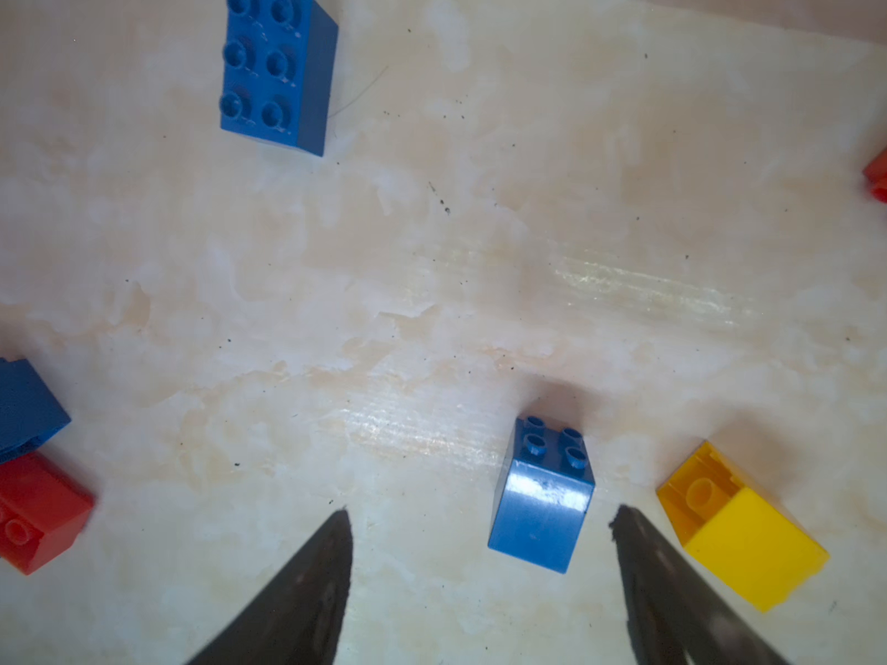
Question: To grab the yellow cube at pixel (742, 536) from the side while staying clear of the blue brick at pixel (546, 486), approach from its right or left side, camera's view?
Answer: right

Question: Facing the same way as the lens, would the yellow cube at pixel (742, 536) be off to your left or right?
Answer: right

